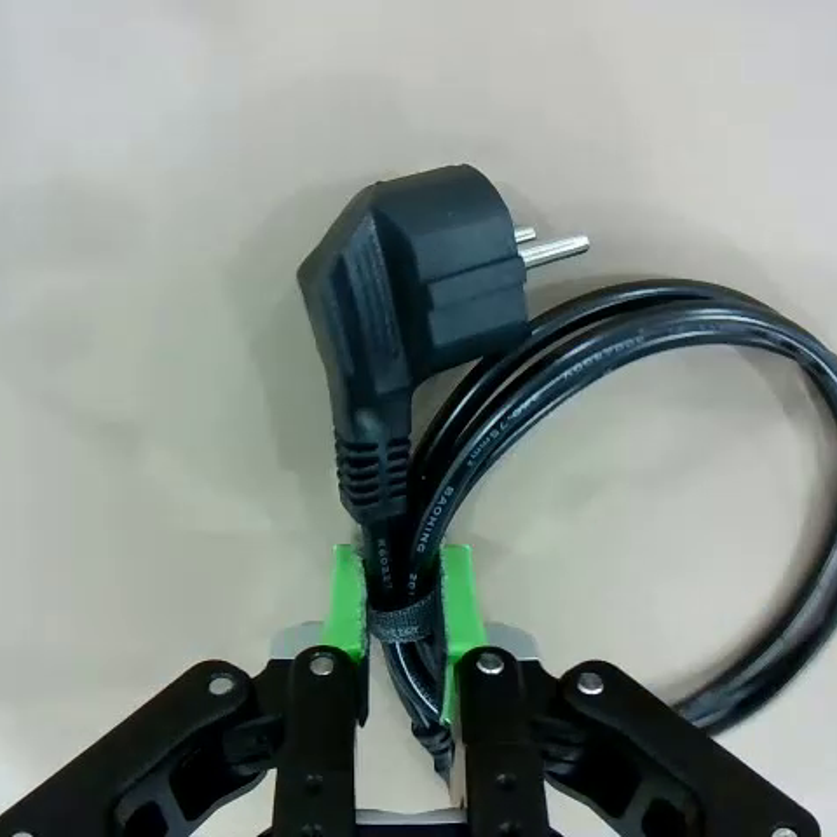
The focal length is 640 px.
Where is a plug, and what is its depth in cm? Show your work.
Pixel: (410, 279)
Opposite edges: (302, 263), (451, 366)
Apparent size = sqrt((451 - 302)^2 + (366 - 263)^2) = 181 px
Actual size: about 3.4 cm
Depth = focal length * actual size / apparent size = 640 * 3.4 / 181 = 12.0 cm
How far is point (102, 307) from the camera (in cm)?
14.4
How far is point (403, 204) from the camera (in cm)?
10.7
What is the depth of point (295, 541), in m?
0.17
